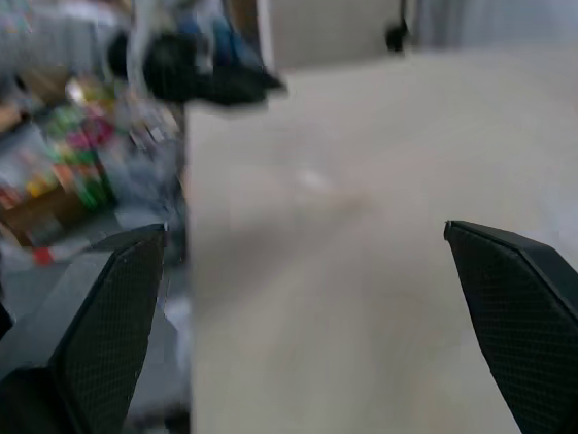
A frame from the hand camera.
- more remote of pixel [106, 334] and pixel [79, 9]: Pixel [79, 9]
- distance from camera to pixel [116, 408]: 2.8 in
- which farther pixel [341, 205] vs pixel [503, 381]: Pixel [341, 205]
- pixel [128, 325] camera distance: 3.0 in
